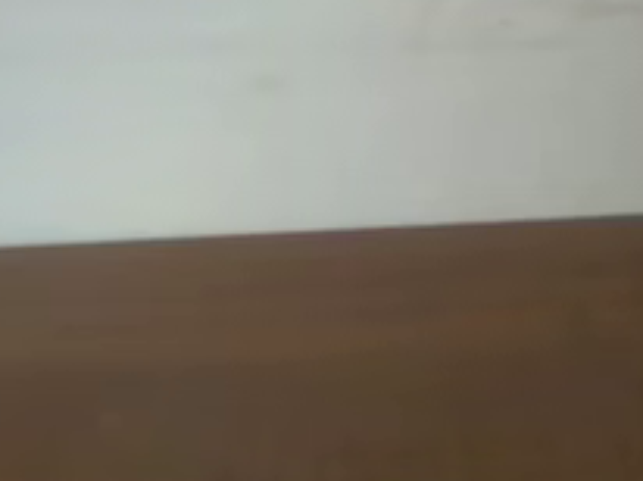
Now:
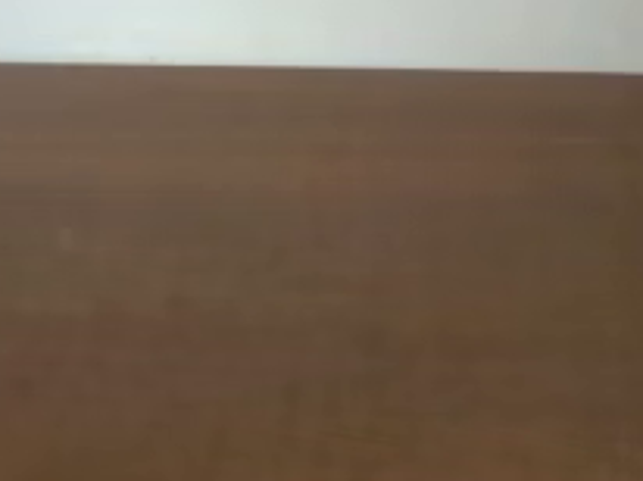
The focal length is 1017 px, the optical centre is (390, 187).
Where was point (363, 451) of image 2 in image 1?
out of view
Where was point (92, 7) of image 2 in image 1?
[125, 186]
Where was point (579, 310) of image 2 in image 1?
[610, 464]
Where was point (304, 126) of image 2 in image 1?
[332, 290]
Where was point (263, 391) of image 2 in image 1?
out of view
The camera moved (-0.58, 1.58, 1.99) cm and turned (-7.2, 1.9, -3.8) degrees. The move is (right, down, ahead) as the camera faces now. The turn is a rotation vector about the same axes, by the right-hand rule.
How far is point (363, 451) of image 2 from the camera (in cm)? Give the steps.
Same point in image 1: out of view, so can't triangulate
Estimated depth ≈ 34.4 cm
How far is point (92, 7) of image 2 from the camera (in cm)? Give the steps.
Same point in image 1: (125, 186)
Lens distortion: small
Without the rotation = (125, 186) rotated by (7.2, -1.9, 3.8) degrees = (91, 38)
Shift in y = 38 - 7 = 31 px
Pixels from centre = 38 - 187 = -149 px
Depth = (focal length × move down - pixels from centre × move ahead) / shift = (1017 × 1.58 - (-149) × 1.99) / 31 = (1606.86 - (-296.51)) / 31 = 1903.37 / 31 = 61.4 cm
